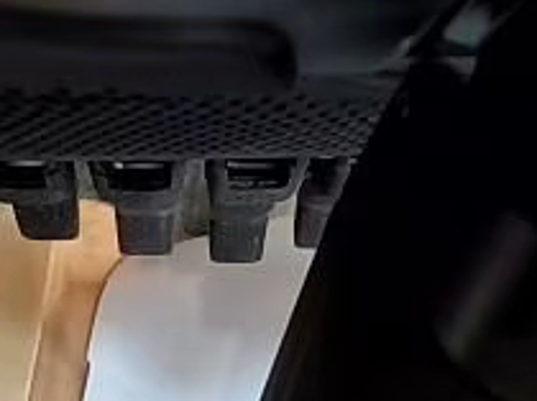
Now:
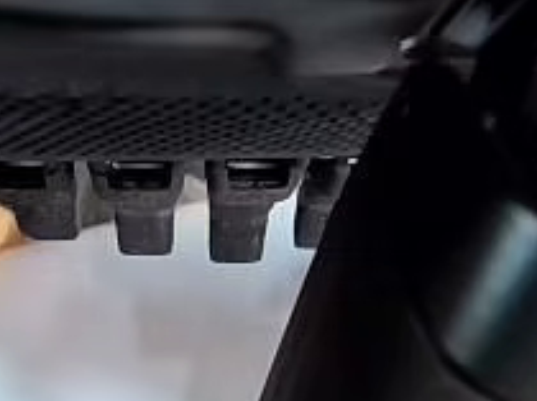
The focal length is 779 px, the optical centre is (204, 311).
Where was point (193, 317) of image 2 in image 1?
hidden
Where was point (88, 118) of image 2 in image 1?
on the gripper
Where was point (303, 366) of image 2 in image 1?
on the gripper
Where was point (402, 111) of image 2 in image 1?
on the gripper
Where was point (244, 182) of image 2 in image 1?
on the gripper
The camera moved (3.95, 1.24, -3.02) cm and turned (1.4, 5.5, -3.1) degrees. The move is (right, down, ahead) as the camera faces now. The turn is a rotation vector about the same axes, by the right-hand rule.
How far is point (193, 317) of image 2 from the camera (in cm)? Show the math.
Match in image 1: hidden, so can't triangulate
Depth ≈ 32.3 cm
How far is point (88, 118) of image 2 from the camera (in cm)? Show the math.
Match in image 1: it moves with the camera, so can't triangulate
Depth ≈ 9.3 cm
